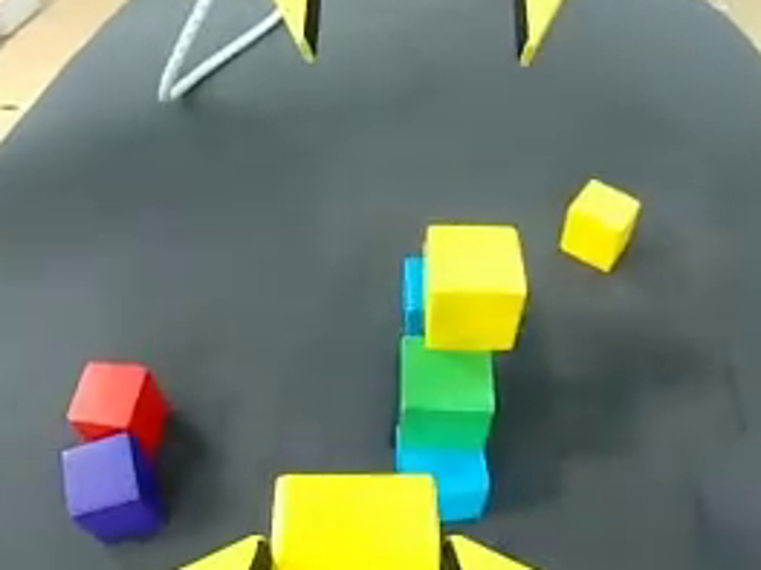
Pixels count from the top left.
If I drag the purple cube at pixel <111, 487> straight toward the blue cube at pixel <458, 473>, which way does it move in the image, right or left?
Answer: Right.
Asked which side of the purple cube at pixel <111, 487> the yellow cube at pixel <470, 258> is on, which answer would be a lie, left or right?
Answer: Left.
Which way does the top red cube at pixel <117, 400> slide in the picture if it's pulled away from the yellow cube at pixel <470, 258>, left or right?
Answer: Left.
Which way should the wrist shift in the image, right or left, to go from hovering above the blue cube at pixel <458, 473> to hovering above the top red cube at pixel <117, 400>?
Answer: Left.
